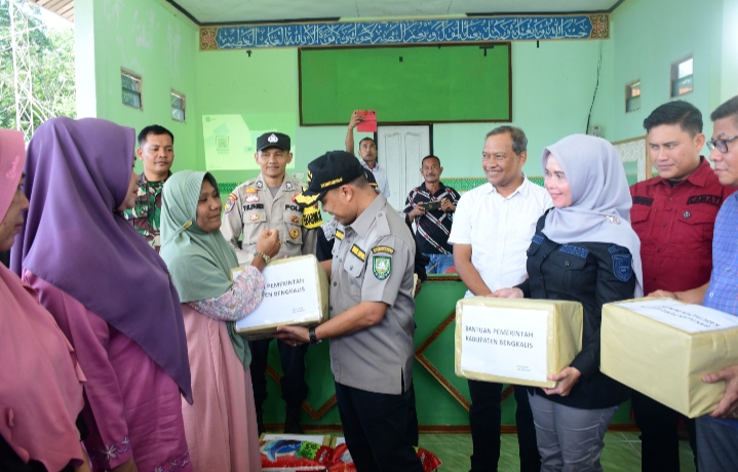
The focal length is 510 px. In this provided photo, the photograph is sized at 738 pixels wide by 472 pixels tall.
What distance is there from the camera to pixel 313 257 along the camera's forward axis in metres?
1.89

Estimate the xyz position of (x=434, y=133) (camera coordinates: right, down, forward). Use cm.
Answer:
(91, -142, 703)

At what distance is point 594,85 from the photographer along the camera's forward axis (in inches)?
272

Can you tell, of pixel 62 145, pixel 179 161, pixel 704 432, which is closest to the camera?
pixel 62 145

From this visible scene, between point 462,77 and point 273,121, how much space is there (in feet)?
8.84

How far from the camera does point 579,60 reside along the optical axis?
22.6ft

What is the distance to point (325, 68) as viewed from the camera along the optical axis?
277 inches

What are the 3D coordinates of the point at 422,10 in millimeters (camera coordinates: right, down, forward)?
(718, -3029, 6801)

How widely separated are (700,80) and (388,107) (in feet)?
12.0

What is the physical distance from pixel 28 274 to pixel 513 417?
2.61 metres

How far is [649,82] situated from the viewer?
5859 millimetres

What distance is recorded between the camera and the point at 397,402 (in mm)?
1824

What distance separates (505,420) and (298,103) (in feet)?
17.7

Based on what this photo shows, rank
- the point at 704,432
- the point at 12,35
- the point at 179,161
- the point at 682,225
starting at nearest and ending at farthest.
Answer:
1. the point at 704,432
2. the point at 682,225
3. the point at 12,35
4. the point at 179,161

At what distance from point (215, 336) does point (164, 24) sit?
18.0ft

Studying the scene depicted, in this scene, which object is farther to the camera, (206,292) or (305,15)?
(305,15)

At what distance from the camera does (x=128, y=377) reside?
133 cm

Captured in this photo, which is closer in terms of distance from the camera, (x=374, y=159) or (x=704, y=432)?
(x=704, y=432)

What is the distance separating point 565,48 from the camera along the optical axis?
6906 mm

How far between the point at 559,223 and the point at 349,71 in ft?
19.2

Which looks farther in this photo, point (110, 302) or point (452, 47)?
point (452, 47)

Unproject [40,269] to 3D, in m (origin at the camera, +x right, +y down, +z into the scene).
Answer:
(-0.76, 0.08, 1.16)

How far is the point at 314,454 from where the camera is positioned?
2479 millimetres
